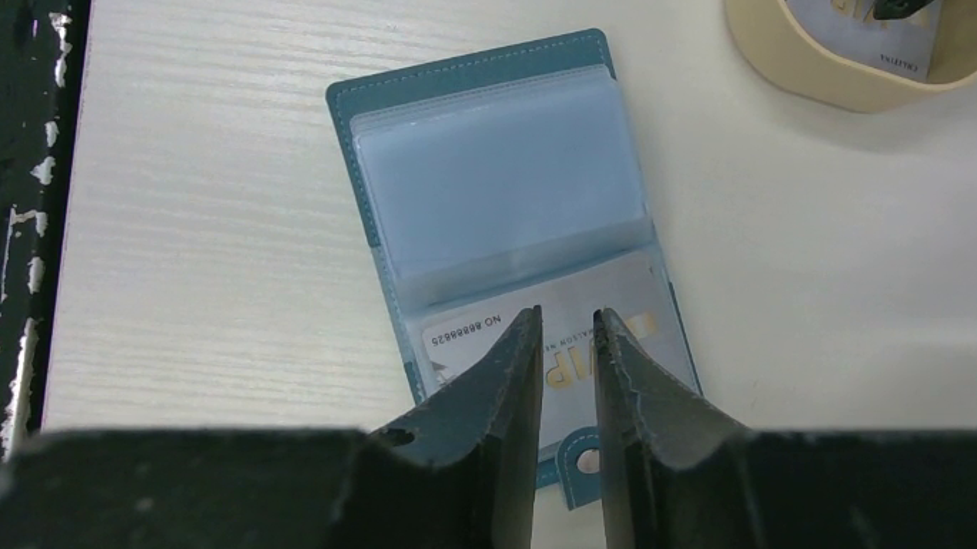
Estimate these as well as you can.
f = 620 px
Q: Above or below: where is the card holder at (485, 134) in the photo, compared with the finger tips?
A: above
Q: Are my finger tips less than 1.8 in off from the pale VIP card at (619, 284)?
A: nope
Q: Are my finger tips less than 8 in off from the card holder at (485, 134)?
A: yep
